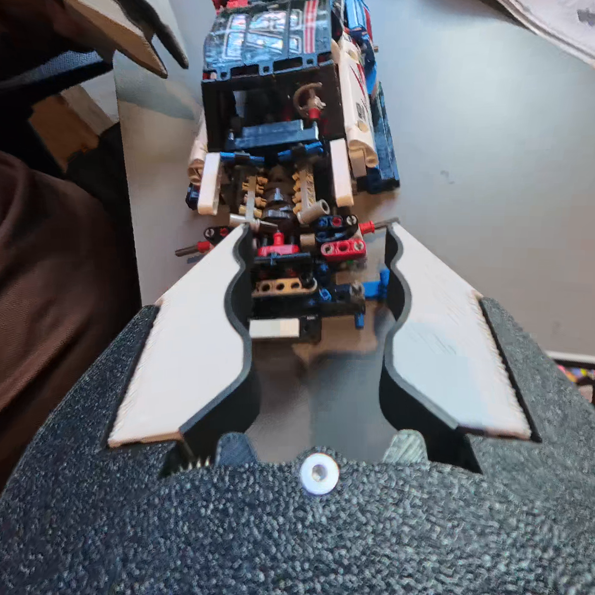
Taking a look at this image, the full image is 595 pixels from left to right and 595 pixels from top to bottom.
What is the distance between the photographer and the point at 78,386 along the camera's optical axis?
0.075 meters

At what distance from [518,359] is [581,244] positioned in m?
0.149

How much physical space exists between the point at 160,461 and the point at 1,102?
48.9 cm

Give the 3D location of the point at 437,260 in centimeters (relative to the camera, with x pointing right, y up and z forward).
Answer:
(4.6, 1.3, 10.5)

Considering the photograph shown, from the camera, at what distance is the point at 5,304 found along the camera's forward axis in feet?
0.753

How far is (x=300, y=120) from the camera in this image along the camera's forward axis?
0.171m

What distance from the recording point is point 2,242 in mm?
231

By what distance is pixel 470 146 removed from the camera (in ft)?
0.671

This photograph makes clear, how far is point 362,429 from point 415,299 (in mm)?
97

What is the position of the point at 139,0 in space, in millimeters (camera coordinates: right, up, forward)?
(-104, 200, 210)

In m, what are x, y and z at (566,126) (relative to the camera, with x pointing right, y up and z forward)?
(0.178, 0.113, 0.194)

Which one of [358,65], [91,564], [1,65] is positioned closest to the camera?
[91,564]

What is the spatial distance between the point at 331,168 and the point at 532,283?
125 millimetres

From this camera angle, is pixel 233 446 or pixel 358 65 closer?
pixel 233 446

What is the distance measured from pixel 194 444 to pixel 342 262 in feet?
0.423

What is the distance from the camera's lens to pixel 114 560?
49 mm

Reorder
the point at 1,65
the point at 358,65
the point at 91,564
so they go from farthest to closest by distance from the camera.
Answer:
the point at 1,65 > the point at 358,65 > the point at 91,564

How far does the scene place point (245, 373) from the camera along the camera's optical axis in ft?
0.247

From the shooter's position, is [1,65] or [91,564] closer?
[91,564]

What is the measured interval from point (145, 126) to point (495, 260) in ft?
0.940

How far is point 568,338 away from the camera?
0.157 meters

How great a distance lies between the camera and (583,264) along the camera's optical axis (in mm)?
166
